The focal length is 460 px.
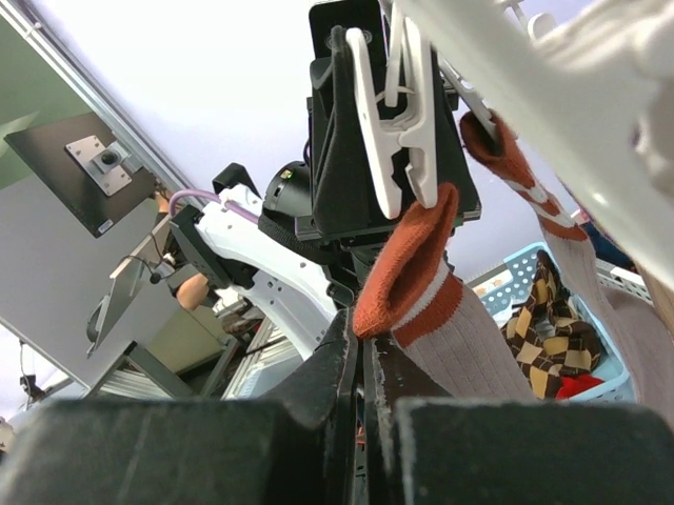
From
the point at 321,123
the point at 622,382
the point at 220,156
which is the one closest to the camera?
the point at 321,123

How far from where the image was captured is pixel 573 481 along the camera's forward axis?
1.16 inches

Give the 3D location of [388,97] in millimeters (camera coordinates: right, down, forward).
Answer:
(15, -45, 132)

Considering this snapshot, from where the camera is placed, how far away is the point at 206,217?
1.473 ft

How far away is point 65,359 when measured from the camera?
2.22 metres

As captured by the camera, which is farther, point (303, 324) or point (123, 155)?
point (123, 155)

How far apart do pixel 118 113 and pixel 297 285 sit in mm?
693

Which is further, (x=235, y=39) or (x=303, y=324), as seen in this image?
(x=235, y=39)

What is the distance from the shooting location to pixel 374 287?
120 millimetres

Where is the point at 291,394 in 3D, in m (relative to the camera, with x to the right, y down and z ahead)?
(-0.008, 0.024, 0.079)

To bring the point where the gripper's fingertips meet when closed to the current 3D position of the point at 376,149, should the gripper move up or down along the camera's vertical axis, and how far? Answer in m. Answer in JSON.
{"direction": "up", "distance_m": 0.050}

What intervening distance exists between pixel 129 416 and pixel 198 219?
44.2cm

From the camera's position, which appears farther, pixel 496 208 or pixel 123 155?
pixel 123 155

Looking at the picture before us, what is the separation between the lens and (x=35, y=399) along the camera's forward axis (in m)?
2.88

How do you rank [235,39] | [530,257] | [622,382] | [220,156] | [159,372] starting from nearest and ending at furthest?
[622,382], [530,257], [235,39], [220,156], [159,372]

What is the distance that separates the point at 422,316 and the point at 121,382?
2.71m

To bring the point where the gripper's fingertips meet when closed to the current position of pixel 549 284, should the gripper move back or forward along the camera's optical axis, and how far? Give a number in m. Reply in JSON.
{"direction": "forward", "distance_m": 0.466}

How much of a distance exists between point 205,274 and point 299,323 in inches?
5.22

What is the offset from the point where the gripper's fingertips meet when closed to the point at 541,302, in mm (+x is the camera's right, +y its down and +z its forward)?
(276, 49, 464)

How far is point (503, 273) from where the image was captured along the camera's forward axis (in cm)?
68.6

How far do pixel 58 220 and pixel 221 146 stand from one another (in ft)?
6.46

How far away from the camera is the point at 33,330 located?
216.7 centimetres

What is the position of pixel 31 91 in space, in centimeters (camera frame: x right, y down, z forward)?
(-180.8, -95.7, 279.8)

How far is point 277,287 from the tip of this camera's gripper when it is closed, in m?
0.40

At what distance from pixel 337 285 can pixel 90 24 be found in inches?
29.78

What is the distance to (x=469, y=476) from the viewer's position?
0.03 metres

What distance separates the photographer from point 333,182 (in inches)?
6.71
